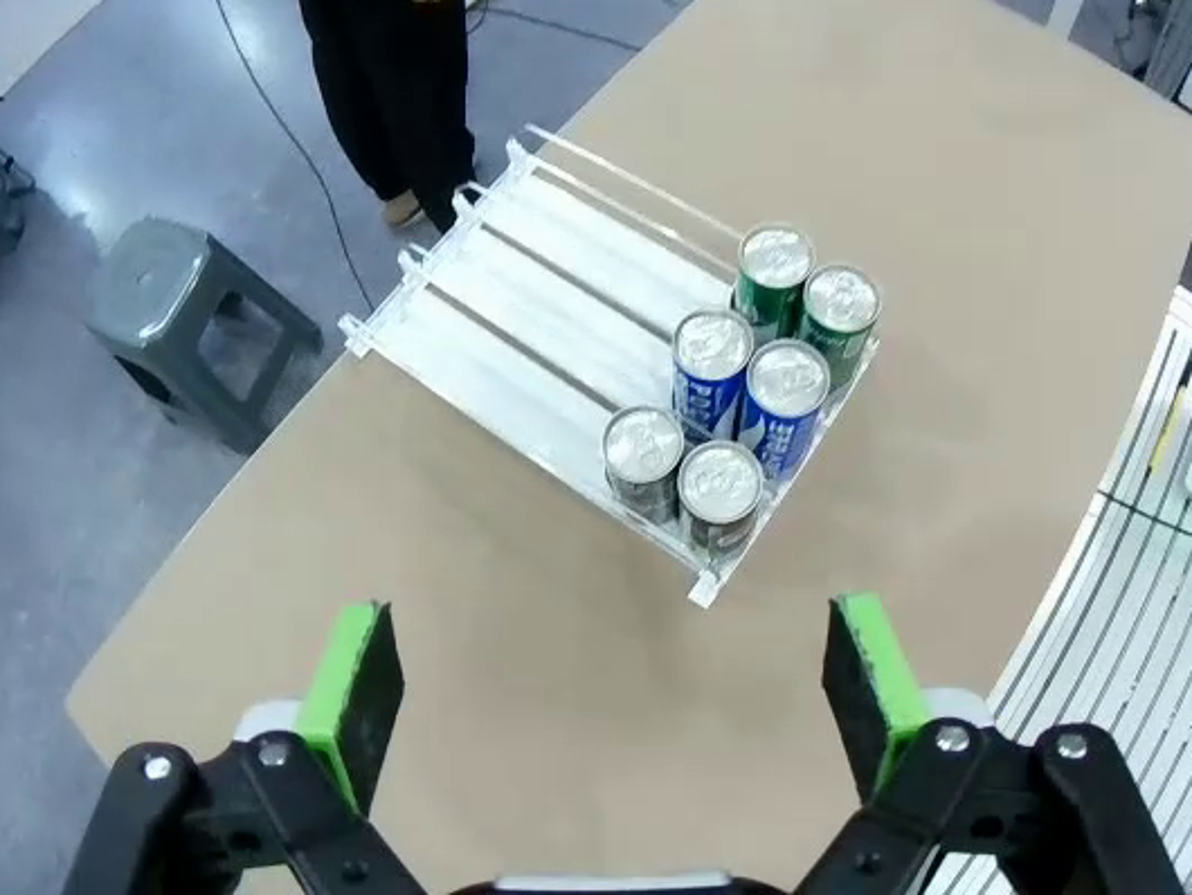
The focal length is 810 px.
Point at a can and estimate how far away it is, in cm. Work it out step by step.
Position in the image: (714, 345)
Edges: (673, 376), (743, 376)
Span in the image = 743 - 673 = 70 px
Real span ≈ 4.4 cm
Distance from the camera = focal length * real span / span in the image = 810 * 4.4 / 70 = 50.9 cm
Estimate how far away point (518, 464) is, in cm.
63.3
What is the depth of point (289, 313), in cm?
159.7
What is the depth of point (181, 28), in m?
2.290
